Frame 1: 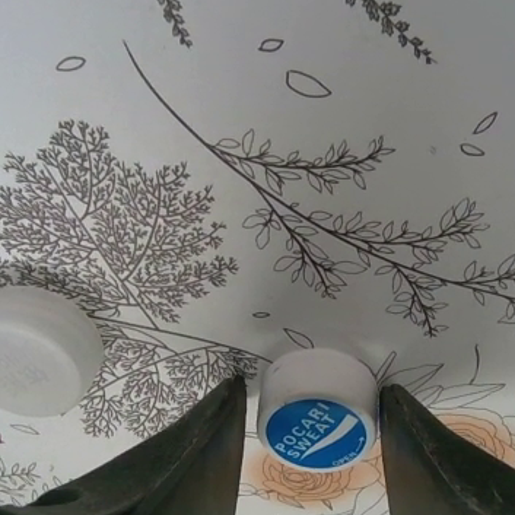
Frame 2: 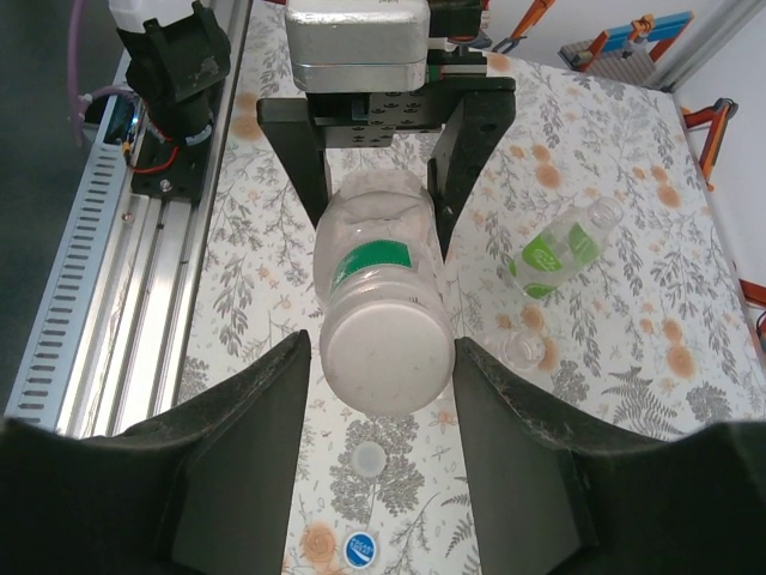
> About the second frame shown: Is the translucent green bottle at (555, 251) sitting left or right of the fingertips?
right
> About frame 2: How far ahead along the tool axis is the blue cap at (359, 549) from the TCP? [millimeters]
~6 millimetres
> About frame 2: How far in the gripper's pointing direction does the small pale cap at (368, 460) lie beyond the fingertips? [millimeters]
~78 millimetres
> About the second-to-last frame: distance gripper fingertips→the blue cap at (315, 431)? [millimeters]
~15 millimetres
